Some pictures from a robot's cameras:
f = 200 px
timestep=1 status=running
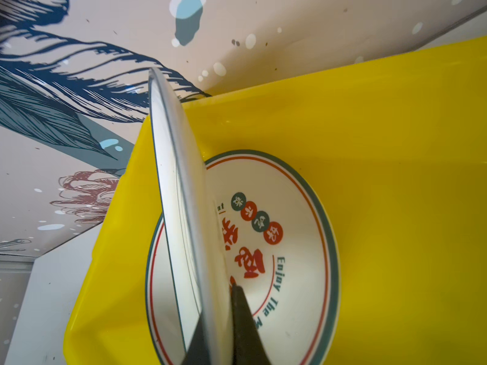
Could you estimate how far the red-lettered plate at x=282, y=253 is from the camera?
17.2 cm.
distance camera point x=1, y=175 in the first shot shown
28.3 cm.
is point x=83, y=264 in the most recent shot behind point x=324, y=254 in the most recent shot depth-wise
Yes.
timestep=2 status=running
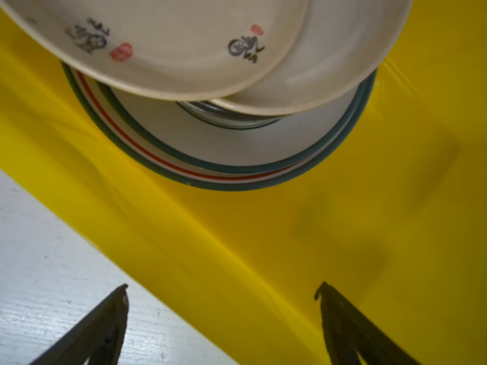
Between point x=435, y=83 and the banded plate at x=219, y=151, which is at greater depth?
Point x=435, y=83.
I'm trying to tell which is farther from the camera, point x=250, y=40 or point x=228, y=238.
Point x=228, y=238.
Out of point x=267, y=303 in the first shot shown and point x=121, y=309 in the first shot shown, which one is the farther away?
Point x=121, y=309 in the first shot shown.
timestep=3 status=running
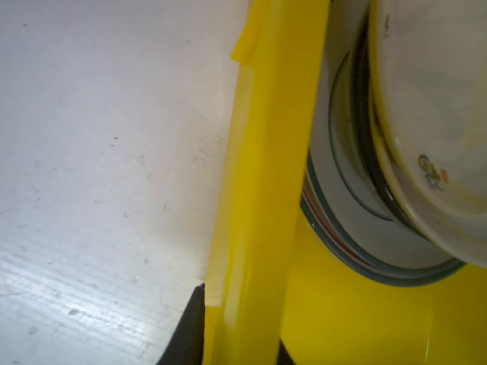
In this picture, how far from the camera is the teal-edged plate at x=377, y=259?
12.8 cm.
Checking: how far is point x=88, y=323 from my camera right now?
12.0 cm.
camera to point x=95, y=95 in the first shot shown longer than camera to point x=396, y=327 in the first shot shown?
Yes.
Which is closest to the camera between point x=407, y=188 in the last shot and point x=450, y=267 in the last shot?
Point x=407, y=188 in the last shot.
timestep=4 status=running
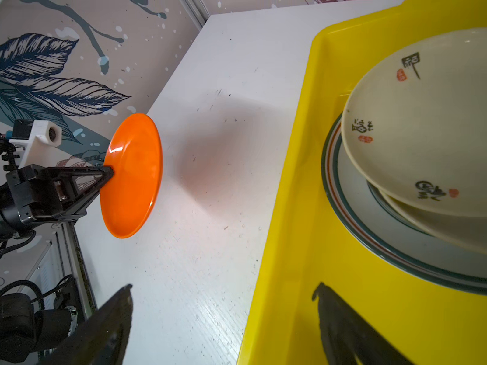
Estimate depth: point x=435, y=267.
16.8 cm.
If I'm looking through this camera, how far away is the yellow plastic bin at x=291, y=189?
19.4 cm.
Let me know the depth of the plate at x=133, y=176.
26.3 cm.
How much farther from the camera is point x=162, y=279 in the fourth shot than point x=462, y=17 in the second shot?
19.5 cm.
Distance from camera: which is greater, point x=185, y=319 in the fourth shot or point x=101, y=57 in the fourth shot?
Point x=101, y=57 in the fourth shot.
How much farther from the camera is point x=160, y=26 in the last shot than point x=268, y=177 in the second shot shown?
44.2 cm.
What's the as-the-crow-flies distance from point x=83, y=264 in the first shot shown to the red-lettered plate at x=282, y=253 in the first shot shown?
44.0 cm.
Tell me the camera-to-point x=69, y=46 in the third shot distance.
11.1 cm.
